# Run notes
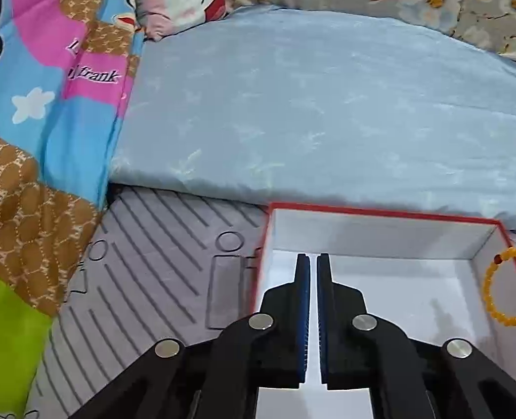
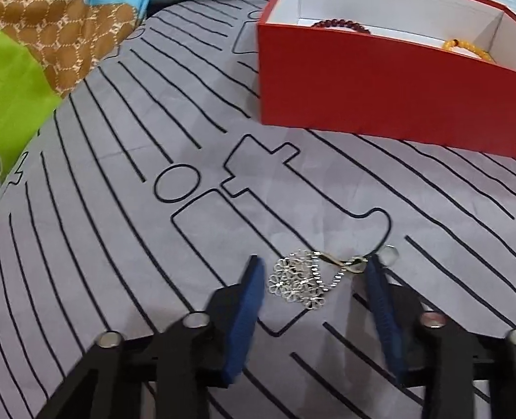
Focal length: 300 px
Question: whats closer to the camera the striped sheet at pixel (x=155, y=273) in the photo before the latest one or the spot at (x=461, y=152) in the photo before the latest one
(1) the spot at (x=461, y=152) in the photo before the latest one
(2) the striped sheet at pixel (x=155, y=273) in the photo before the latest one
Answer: (2)

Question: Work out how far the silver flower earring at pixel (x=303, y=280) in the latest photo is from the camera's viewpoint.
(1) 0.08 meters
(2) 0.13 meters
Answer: (2)

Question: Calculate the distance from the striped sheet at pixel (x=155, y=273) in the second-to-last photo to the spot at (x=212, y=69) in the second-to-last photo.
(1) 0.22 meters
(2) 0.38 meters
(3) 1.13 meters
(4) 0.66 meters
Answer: (2)

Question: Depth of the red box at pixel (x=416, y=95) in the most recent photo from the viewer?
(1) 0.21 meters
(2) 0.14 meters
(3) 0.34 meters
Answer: (2)

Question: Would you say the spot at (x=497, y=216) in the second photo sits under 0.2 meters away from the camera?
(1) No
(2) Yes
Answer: (2)

